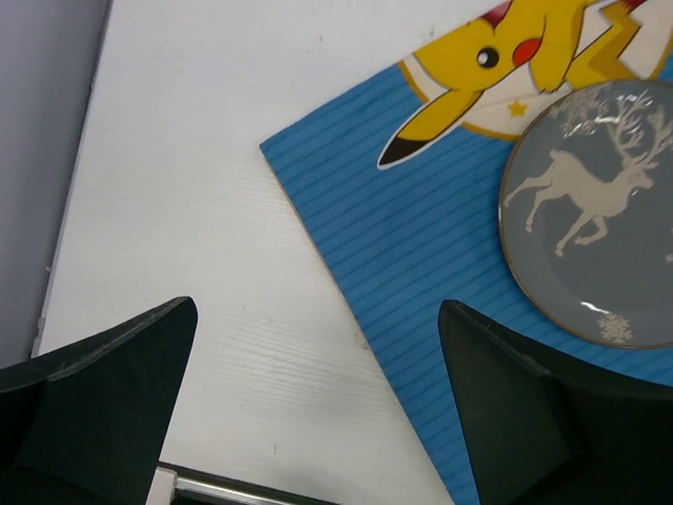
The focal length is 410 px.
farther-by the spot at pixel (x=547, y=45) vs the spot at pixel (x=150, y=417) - 9.1 inches.
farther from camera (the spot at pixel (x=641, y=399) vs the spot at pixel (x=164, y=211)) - The spot at pixel (x=164, y=211).
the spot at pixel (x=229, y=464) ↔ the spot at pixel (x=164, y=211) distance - 9.0 inches.
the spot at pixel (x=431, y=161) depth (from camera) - 13.7 inches.
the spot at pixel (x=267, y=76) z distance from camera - 14.1 inches.
